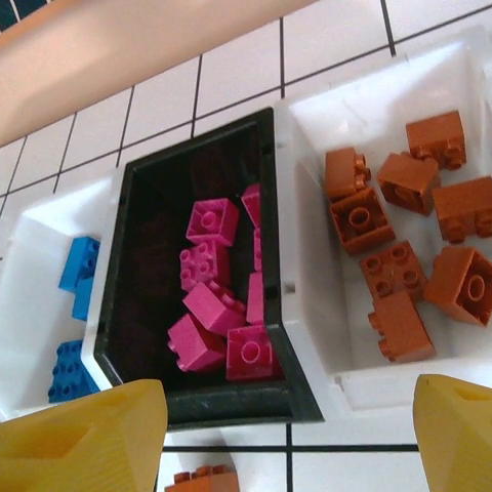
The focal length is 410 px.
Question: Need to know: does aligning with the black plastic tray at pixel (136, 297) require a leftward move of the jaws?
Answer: Yep.

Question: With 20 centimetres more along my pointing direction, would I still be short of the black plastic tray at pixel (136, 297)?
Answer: Nope.

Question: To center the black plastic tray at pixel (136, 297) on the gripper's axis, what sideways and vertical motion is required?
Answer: Left 9.4 centimetres; down 7.2 centimetres.

